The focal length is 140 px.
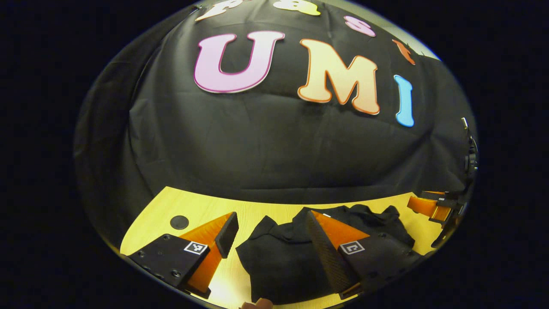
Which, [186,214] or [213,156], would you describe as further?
[213,156]

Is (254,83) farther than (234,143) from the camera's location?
No

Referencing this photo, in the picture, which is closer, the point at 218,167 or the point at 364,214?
the point at 364,214

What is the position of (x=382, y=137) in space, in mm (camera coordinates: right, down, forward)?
(438, -83, 418)

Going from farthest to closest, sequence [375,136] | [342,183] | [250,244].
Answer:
[342,183] → [375,136] → [250,244]

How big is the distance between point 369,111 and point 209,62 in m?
0.598

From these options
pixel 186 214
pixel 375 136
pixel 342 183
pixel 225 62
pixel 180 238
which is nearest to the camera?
pixel 180 238

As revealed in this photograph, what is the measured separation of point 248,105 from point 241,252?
1.373 feet

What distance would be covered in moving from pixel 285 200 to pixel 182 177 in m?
0.433

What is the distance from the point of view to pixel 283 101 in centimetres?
37.3

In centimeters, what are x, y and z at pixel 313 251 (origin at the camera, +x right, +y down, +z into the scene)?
(7.6, 21.3, 19.5)

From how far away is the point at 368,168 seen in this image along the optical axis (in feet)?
1.551

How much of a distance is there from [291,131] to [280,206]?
9.87 inches

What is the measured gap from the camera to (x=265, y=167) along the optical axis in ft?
1.464

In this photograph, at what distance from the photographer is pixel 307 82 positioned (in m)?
0.352

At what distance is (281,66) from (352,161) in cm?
45.1

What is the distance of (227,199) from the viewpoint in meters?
0.349

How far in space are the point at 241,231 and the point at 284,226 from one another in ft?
0.314

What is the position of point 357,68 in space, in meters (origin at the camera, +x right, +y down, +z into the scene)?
(0.301, -0.360, 0.325)

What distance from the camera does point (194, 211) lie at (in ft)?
0.903

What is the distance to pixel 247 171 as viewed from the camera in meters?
0.448

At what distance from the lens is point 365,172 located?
1.577 feet

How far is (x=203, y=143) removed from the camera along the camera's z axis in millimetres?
407
